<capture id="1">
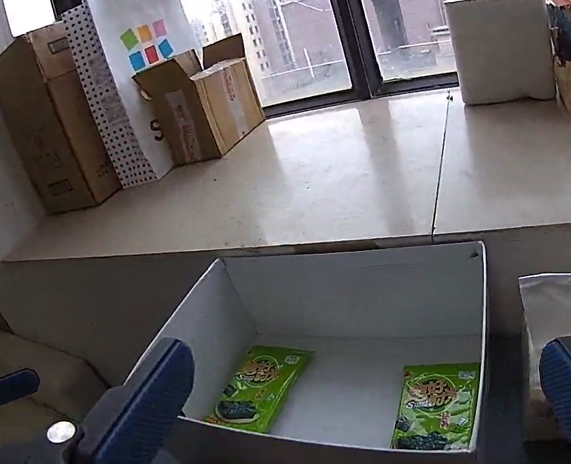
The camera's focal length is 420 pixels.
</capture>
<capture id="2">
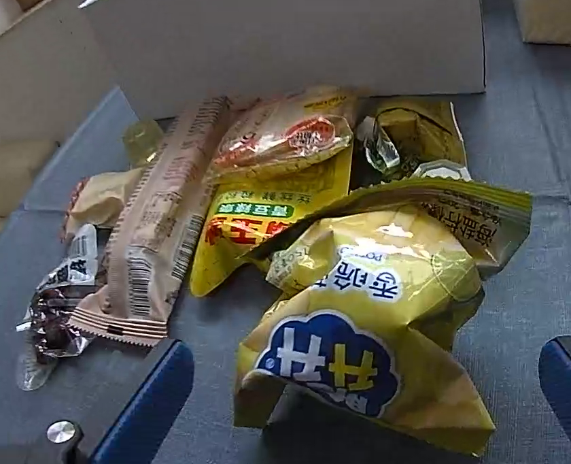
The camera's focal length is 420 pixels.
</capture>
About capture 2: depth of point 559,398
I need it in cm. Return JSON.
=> {"result_cm": 8.6}
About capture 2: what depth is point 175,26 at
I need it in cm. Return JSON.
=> {"result_cm": 26.1}
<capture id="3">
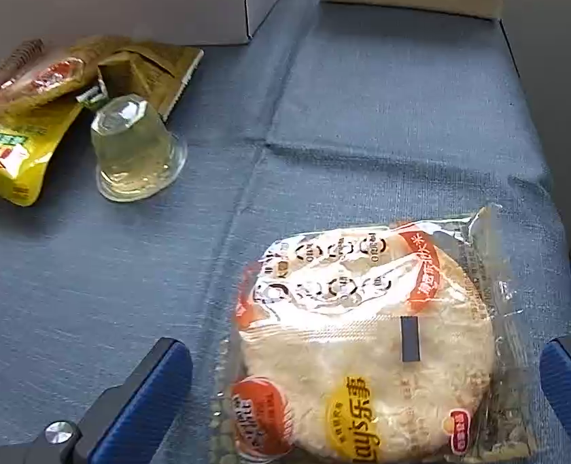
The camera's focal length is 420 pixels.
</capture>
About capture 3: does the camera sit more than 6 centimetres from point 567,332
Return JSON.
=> {"result": true}
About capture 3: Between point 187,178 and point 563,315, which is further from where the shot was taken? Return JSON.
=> {"result": "point 187,178"}
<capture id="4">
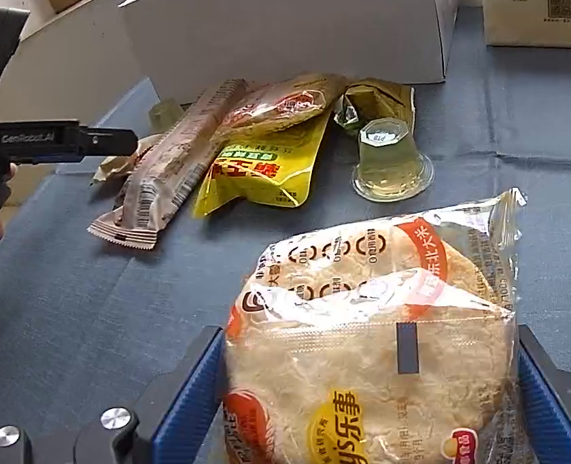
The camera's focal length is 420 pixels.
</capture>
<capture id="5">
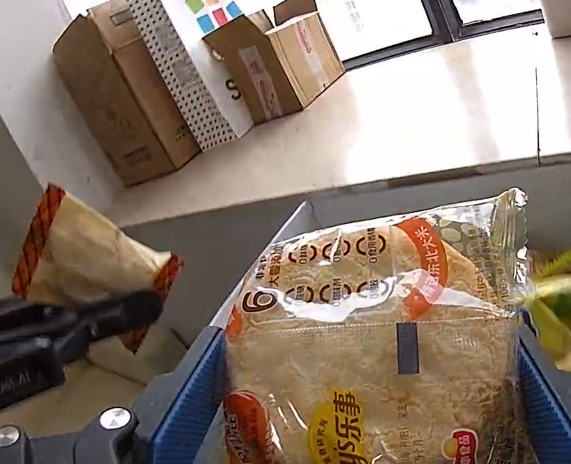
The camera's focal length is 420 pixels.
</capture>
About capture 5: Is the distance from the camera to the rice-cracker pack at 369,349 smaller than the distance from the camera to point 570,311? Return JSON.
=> {"result": true}
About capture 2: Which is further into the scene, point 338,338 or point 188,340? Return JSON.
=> {"result": "point 188,340"}
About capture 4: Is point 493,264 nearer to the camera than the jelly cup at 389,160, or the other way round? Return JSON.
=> {"result": "point 493,264"}
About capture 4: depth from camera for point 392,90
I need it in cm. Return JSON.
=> {"result_cm": 25.6}
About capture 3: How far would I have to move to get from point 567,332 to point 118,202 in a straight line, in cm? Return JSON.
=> {"result_cm": 19.0}
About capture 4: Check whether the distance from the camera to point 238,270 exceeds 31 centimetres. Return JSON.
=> {"result": false}
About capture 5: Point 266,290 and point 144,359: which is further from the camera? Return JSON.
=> {"result": "point 144,359"}
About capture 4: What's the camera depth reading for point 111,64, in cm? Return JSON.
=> {"result_cm": 67.6}
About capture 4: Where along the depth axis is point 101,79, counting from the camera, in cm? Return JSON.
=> {"result_cm": 71.6}
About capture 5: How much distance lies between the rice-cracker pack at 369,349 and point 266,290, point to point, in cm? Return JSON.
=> {"result_cm": 3.5}
